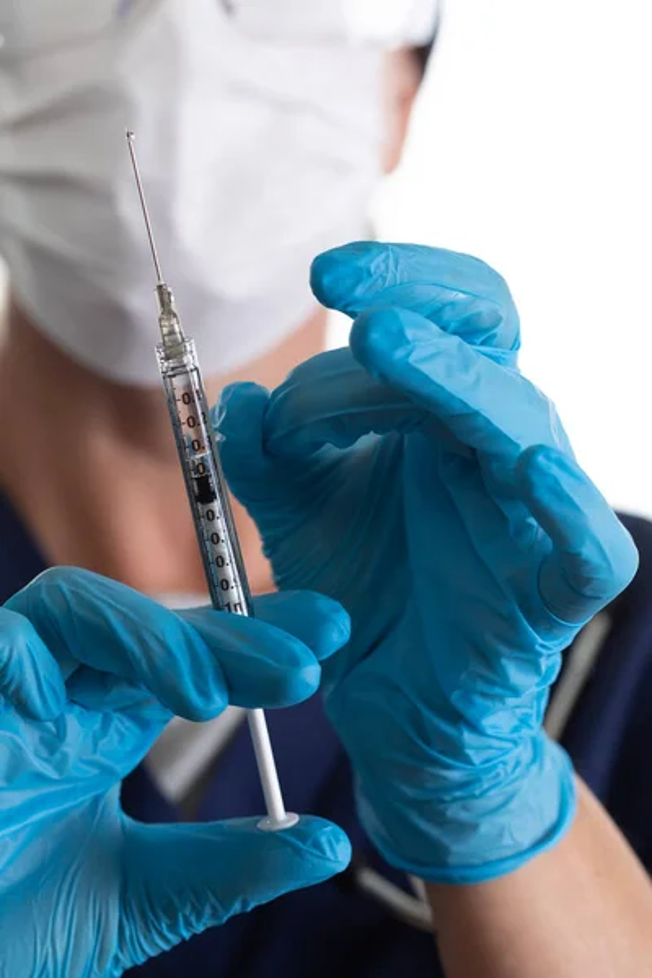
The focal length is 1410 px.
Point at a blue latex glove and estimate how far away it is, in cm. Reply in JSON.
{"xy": [431, 551], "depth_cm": 34.8}
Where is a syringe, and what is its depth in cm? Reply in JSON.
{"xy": [206, 494], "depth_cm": 32.1}
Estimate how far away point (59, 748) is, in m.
0.316
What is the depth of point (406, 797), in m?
0.356
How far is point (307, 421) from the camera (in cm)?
34.3
